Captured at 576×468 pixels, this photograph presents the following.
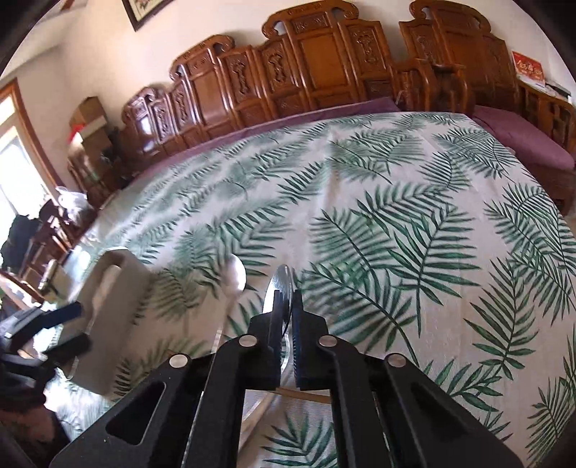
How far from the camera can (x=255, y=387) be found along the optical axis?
0.066 metres

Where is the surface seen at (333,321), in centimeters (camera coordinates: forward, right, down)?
(16.2, 3.6, 6.1)

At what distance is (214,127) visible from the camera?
1.217 metres

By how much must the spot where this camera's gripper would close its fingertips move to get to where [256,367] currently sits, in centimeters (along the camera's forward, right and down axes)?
(-5.9, -1.2, 0.8)

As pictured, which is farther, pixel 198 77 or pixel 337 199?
pixel 198 77

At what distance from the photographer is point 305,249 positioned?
22.3cm

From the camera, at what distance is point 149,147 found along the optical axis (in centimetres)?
143.9

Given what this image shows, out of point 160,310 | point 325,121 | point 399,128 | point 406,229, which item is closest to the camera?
point 406,229

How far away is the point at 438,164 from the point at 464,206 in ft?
0.313

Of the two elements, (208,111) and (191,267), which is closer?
(191,267)

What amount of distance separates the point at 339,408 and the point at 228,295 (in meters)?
0.180

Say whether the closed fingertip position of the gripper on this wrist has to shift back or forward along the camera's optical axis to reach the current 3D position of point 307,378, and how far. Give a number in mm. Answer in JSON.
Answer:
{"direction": "back", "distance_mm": 64}

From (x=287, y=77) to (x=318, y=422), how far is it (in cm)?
129.1

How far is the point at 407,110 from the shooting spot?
681 millimetres

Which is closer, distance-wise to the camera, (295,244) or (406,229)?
(406,229)

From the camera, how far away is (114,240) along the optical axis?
44.0 centimetres

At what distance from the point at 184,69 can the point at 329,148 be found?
4.481 ft

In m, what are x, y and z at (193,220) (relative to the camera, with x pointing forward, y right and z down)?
(0.341, -0.154, -0.036)

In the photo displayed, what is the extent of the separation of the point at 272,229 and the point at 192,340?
0.151 metres

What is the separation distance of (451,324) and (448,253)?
0.069 metres

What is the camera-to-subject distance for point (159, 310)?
22.7 centimetres

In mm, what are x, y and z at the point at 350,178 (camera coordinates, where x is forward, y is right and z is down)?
(285, 86, -87)

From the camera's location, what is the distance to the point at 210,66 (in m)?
0.966

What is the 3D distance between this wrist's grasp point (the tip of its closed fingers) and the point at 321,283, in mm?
68

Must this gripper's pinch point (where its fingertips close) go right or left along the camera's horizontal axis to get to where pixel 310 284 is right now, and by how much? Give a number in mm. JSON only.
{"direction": "right", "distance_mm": 20}

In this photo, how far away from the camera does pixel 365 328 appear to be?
15.0 centimetres

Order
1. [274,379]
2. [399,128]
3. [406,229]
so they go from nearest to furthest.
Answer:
[274,379]
[406,229]
[399,128]
